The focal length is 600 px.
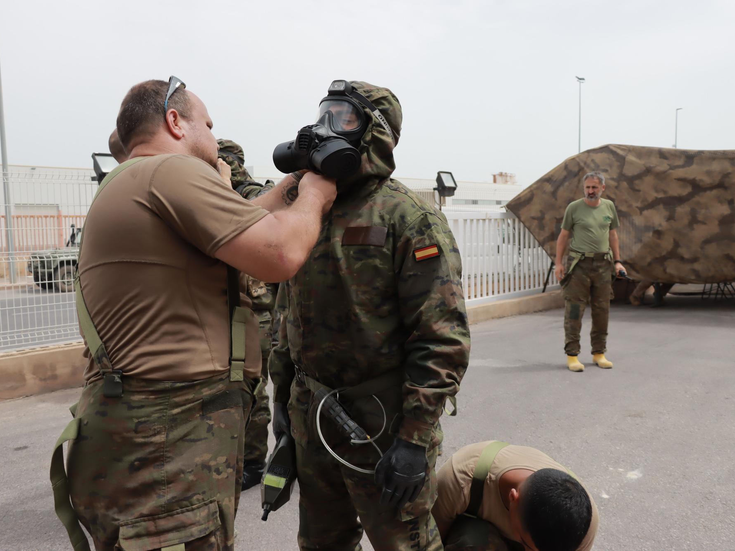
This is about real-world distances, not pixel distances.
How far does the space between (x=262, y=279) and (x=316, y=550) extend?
1.02m

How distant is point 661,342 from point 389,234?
6.53m

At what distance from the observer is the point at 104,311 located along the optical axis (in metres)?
1.54

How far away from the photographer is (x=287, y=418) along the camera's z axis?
2.16 metres

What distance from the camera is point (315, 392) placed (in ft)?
6.38

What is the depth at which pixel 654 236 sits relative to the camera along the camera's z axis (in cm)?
956

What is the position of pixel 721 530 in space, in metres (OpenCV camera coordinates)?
(1.68, 1.21, 2.83)

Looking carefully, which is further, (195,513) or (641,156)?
(641,156)

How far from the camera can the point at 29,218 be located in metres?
5.29

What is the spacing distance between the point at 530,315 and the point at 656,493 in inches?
267

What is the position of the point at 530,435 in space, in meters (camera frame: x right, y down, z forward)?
(1.15, 1.13, 4.22)

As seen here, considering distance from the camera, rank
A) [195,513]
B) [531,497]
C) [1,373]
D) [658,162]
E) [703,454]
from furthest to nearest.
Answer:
[658,162] > [1,373] > [703,454] > [531,497] > [195,513]

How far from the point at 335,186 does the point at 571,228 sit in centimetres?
526

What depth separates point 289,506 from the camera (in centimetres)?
327

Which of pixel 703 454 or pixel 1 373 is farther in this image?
pixel 1 373

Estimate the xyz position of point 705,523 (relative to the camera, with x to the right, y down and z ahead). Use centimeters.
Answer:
(164, 121, 290)

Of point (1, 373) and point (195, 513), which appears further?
point (1, 373)

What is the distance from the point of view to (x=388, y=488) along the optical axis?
1706mm

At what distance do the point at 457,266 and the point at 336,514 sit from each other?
0.91 m

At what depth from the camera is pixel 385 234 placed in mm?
1816

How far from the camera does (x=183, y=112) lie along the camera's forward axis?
5.75 feet

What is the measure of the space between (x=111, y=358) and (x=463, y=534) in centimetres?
144

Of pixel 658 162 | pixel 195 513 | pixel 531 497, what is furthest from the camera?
pixel 658 162
